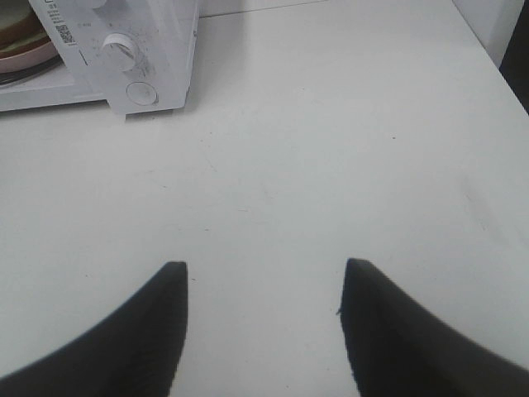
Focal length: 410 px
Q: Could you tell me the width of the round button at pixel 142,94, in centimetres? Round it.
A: 4 cm
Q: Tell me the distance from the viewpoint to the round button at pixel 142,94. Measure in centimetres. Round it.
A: 51 cm
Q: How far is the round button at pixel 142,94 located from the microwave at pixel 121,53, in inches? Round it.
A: 3 in
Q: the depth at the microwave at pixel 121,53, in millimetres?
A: 446 mm
